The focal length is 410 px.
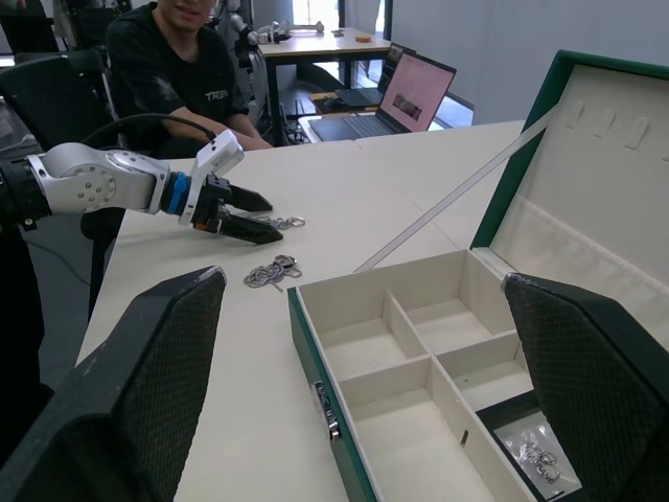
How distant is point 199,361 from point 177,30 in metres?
1.209

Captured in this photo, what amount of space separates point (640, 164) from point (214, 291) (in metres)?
0.286

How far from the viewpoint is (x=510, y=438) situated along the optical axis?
0.270m

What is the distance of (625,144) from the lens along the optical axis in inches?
10.55

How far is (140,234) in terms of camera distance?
501mm

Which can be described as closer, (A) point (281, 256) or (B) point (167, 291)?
(B) point (167, 291)

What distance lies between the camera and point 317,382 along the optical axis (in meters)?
0.254

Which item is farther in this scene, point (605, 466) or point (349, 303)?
point (349, 303)

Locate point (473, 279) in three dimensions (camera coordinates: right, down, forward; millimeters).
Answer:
(123, 26, 360)

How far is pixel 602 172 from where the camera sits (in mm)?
282

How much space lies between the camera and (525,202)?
0.338 meters

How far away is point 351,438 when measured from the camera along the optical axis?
0.729 ft

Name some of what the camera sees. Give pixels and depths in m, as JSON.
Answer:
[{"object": "laptop", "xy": [412, 97], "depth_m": 1.158}]

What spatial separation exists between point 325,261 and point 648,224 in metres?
0.290

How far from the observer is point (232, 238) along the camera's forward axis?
1.625 ft

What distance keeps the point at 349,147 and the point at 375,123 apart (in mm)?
574

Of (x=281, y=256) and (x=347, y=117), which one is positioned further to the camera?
(x=347, y=117)

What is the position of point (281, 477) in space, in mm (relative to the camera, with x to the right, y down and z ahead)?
(-33, 145, 260)
